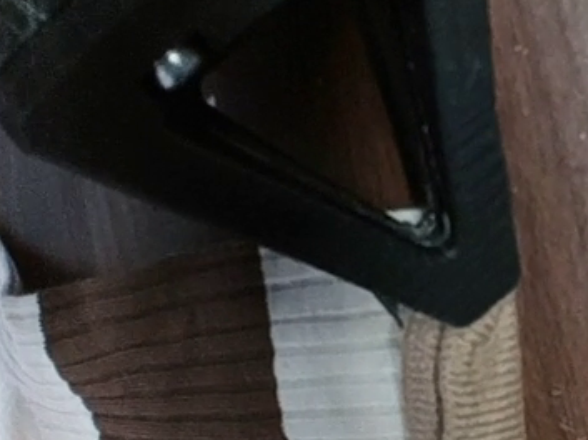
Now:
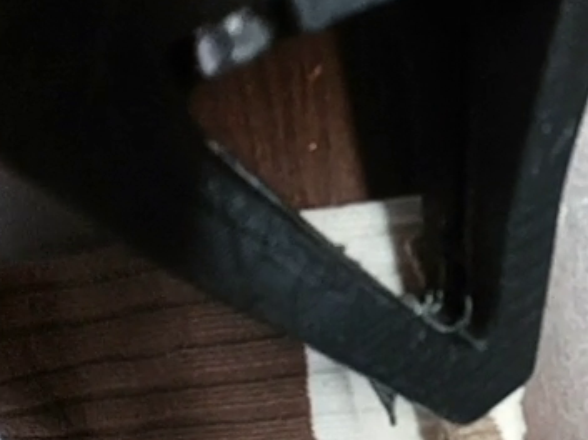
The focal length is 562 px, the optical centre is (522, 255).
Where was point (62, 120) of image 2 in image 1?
on the gripper
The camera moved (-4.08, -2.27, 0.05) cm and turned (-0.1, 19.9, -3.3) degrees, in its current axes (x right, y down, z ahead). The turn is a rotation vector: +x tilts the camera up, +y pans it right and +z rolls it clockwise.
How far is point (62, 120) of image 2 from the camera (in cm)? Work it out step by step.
In image 1: it moves with the camera, so can't triangulate
Estimated depth ≈ 2.5 cm
